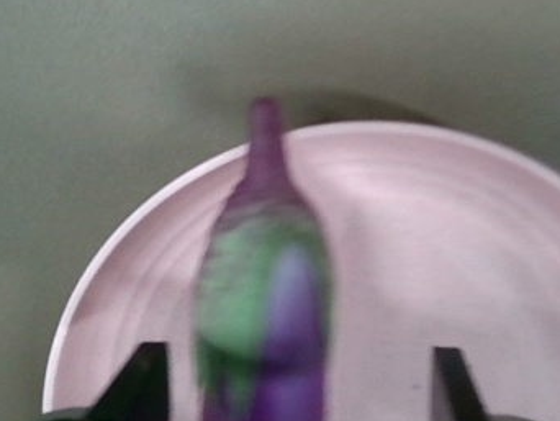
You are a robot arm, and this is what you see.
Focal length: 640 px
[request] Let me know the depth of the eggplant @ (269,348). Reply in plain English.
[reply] Roughly 6.1 inches.
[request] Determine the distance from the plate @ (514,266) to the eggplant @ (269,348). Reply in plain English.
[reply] Approximately 3.5 inches.
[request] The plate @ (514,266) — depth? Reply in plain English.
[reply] 7.8 inches from the camera.
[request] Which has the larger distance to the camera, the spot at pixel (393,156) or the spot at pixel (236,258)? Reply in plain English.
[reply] I'd go with the spot at pixel (393,156).
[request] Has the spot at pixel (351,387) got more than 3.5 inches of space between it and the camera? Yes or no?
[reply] yes
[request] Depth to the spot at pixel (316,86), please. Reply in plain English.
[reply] The spot at pixel (316,86) sits about 7.8 inches away.
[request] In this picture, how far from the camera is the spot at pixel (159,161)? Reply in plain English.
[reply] The camera is 8.3 inches from the spot at pixel (159,161).
